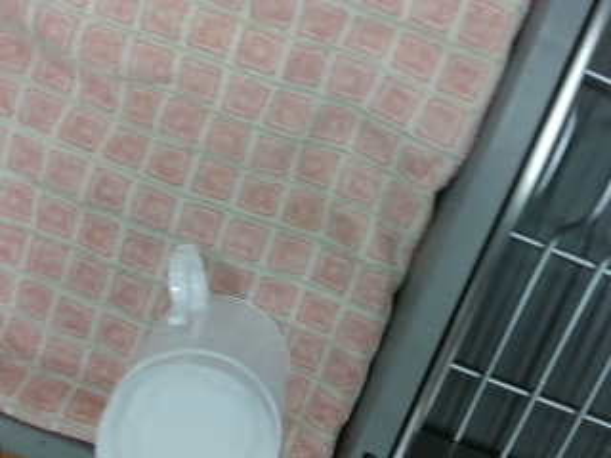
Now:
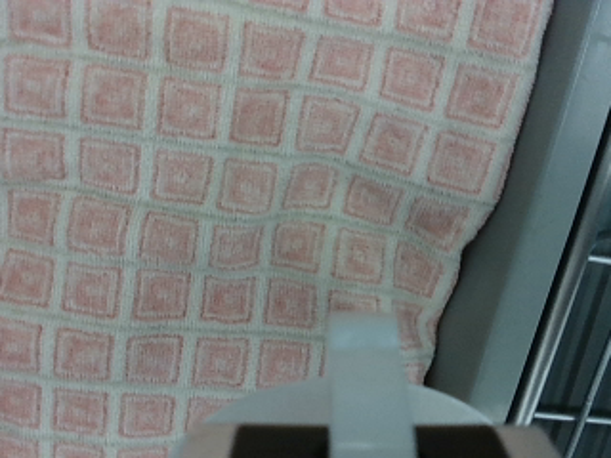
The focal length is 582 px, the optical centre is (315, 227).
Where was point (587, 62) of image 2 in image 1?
[536, 60]
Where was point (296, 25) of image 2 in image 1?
[342, 5]
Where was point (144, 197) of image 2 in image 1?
[217, 107]
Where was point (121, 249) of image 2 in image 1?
[194, 138]
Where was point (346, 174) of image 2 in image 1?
[359, 119]
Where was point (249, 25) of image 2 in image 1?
[309, 0]
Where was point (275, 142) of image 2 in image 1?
[313, 83]
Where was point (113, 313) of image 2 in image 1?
[180, 183]
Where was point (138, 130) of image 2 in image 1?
[223, 58]
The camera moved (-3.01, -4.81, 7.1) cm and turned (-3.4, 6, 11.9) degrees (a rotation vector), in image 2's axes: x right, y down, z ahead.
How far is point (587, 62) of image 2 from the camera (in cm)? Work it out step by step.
Same point in image 1: (536, 60)
Lens distortion: small
Without the rotation = (536, 60) rotated by (3.4, -6, -11.9) degrees = (431, -8)
Disparity in x = 431 - 587 = -156 px
Pixels from centre = 431 - 315 = 116 px
Depth = (focal length * move right - pixels from centre * move ahead) / disparity = (582 * (-3.01) - 116 * 7.1) / (-156) = (-1751.82 - 823.6) / (-156) = -2575.42 / (-156) = 16.5 cm
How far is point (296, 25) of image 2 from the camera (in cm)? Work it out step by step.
Same point in image 1: (342, 5)
Lens distortion: small
Without the rotation = (342, 5) rotated by (3.4, -6, -11.9) degrees = (230, -31)
Disparity in x = 230 - 296 = -66 px
Pixels from centre = 230 - 315 = -85 px
Depth = (focal length * move right - pixels from centre * move ahead) / disparity = (582 * (-3.01) - (-85) * 7.1) / (-66) = (-1751.82 - (-603.5)) / (-66) = -1148.32 / (-66) = 17.4 cm
